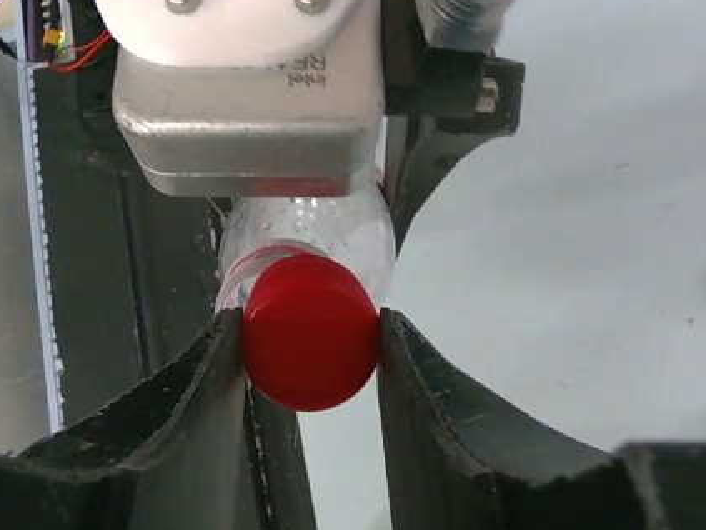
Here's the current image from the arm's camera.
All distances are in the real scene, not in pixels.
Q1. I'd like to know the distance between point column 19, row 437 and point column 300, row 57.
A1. Roughly 0.409 metres.

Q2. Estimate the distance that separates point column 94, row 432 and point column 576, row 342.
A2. Roughly 0.371 metres.

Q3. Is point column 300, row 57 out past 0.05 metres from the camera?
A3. Yes.

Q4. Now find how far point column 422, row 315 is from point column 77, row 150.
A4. Roughly 0.264 metres.

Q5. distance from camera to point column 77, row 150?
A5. Roughly 0.446 metres.

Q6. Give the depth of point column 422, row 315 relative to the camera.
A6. Roughly 0.417 metres.

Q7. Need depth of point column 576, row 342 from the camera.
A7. Roughly 0.407 metres.

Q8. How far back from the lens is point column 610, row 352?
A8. Roughly 0.404 metres.

